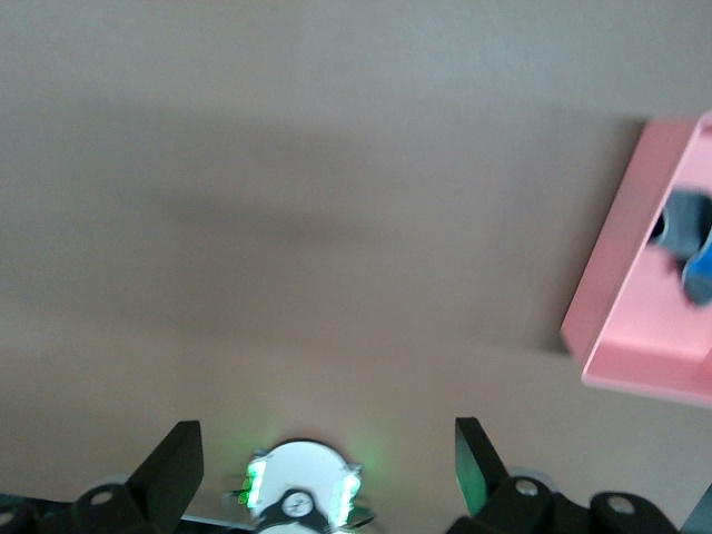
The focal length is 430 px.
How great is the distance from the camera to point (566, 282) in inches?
23.18

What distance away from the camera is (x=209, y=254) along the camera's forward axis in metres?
0.60

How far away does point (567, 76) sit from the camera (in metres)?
0.49

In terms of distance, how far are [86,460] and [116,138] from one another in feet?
1.93

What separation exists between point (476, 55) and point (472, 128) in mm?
80

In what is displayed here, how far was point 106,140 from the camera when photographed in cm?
54.2

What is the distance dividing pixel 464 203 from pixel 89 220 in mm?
507

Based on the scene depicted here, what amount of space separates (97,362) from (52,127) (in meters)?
0.36

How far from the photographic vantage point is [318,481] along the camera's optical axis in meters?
0.68

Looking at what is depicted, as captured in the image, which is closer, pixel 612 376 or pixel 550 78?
pixel 550 78

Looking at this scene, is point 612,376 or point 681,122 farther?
point 612,376

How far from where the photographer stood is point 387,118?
51.6 centimetres

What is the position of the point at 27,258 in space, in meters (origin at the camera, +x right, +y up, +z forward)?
(-0.478, 0.015, 0.614)

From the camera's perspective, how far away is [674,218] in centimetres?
49.7

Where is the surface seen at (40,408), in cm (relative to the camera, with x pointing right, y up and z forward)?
(-54.1, -23.8, 72.5)

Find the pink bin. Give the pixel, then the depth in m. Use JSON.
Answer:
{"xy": [634, 334], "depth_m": 0.610}

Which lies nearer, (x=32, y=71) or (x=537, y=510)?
(x=537, y=510)

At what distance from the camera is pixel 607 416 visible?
26.52 inches
